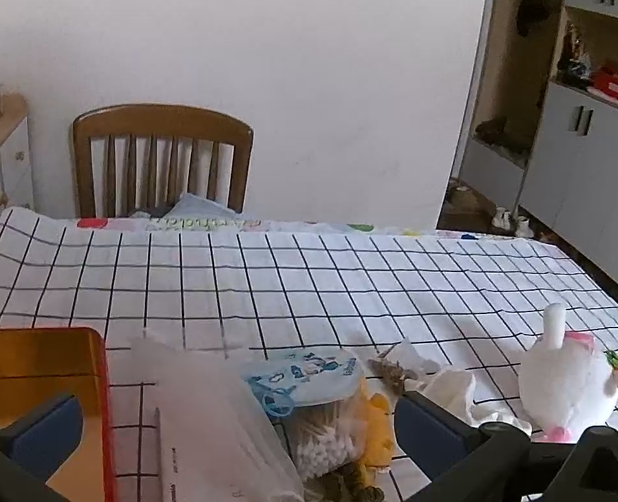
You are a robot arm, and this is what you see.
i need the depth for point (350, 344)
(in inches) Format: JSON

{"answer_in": 19.1}

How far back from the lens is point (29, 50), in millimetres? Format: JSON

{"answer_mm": 993}

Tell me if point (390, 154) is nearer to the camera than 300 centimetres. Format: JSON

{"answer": true}

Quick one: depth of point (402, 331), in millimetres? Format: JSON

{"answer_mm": 519}

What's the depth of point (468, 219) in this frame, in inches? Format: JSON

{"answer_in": 111.8}

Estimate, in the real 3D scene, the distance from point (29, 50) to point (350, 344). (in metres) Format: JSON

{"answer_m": 1.074}

